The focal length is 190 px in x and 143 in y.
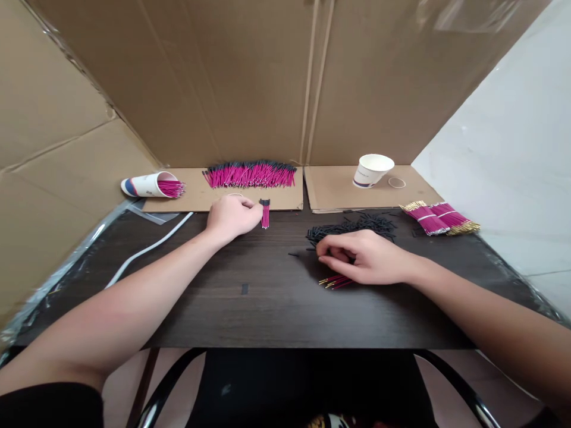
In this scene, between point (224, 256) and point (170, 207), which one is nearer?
point (224, 256)

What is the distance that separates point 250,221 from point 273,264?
4.33 inches

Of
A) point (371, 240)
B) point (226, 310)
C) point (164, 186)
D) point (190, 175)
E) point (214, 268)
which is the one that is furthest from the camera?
point (190, 175)

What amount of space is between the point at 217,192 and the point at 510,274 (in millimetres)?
625

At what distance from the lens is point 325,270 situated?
0.34 m

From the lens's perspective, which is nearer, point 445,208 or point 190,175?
point 445,208

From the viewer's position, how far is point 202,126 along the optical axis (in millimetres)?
418

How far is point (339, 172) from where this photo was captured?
0.52 metres

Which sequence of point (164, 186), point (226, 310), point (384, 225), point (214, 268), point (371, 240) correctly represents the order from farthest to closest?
point (164, 186)
point (384, 225)
point (214, 268)
point (226, 310)
point (371, 240)

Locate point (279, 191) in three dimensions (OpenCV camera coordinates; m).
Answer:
(-0.015, -0.072, 0.459)

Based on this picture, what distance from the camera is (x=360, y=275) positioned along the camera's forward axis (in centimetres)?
25.7

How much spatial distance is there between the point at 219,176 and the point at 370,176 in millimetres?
366

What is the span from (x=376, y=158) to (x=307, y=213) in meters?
0.22

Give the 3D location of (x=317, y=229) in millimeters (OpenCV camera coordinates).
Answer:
(68, 42, 391)

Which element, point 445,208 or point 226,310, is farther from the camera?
point 445,208

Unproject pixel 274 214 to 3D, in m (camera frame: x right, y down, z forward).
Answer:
(-0.023, 0.002, 0.429)

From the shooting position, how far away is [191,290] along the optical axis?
31.0 cm

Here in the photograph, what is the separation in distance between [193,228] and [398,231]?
1.430 ft

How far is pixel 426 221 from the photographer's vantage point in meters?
0.38

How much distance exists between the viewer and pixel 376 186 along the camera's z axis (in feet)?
1.58

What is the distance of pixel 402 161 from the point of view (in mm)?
532

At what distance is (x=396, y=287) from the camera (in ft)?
1.00

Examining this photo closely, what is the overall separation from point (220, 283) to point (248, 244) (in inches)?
3.89
